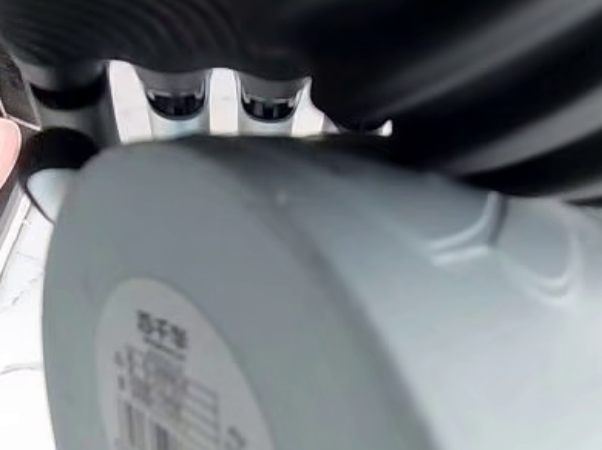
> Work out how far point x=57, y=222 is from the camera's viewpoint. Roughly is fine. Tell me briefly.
Maybe 9 centimeters.
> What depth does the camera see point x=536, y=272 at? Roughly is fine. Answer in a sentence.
It's about 6 centimeters away.
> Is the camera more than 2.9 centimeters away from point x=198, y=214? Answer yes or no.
yes
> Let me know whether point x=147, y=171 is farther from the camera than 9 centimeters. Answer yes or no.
no
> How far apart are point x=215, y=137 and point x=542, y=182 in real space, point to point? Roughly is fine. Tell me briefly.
Estimated: 4 centimeters.
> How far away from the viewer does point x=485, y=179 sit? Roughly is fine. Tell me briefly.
Roughly 6 centimeters from the viewpoint.
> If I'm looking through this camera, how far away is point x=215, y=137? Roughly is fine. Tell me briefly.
Around 7 centimeters.
